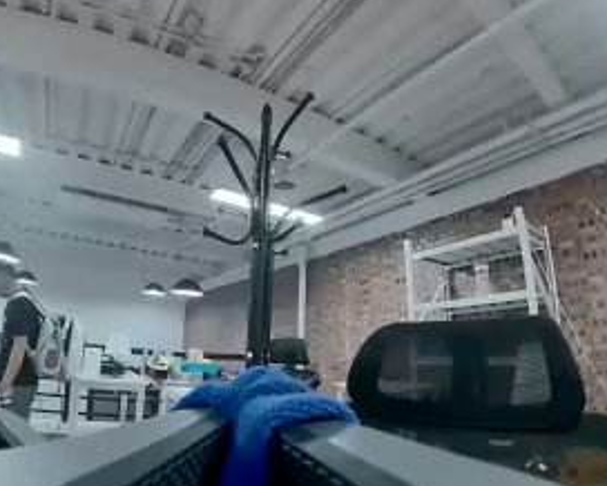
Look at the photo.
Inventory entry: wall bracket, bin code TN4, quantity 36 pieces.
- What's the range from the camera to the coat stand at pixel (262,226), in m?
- 0.76 m
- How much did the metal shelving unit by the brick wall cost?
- I can't tell its price from the photo.
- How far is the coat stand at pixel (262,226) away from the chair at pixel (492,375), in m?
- 0.53 m
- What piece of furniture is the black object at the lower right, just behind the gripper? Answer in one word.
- Chair
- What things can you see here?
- I can see a blue cloth in a gripper, a black coat stand, chairs, white shelving, desks, hanging lamps, a brick wall and a person with a backpack.
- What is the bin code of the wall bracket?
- TN4
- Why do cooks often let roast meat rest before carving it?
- Resting helps the meat hold on to its juices when it is cut.
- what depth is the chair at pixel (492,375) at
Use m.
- 0.47 m
